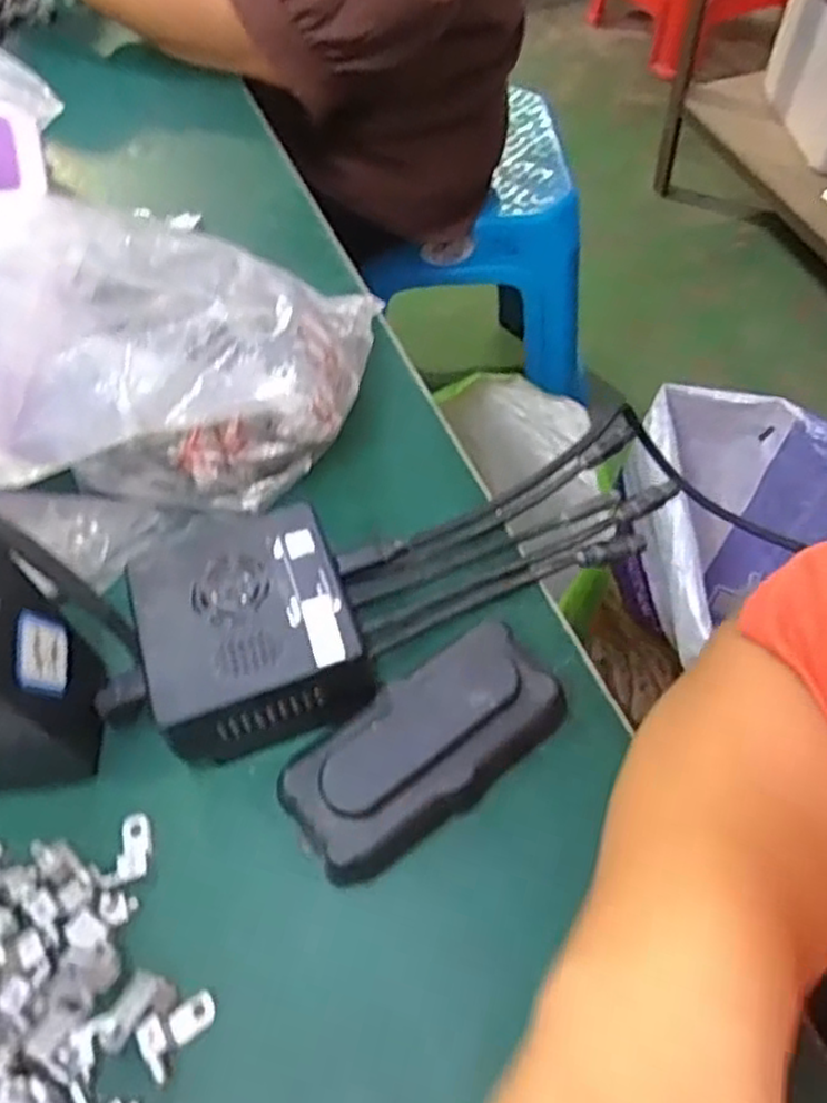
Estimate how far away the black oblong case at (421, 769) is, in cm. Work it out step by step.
Endpoints: (305, 838), (542, 668)
True span ~ 10.9 cm
Span in the image = sqrt((542 - 305)**2 + (838 - 668)**2) = 292 px
Focal length ~ 850 px
Distance = focal length * true span / span in the image = 850 * 10.9 / 292 = 31.7 cm
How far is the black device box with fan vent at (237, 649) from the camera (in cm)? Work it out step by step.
Endpoints: (202, 516), (284, 741)
True span ~ 9.4 cm
Span in the image = sqrt((284 - 202)**2 + (741 - 516)**2) = 239 px
Distance = focal length * true span / span in the image = 850 * 9.4 / 239 = 33.4 cm
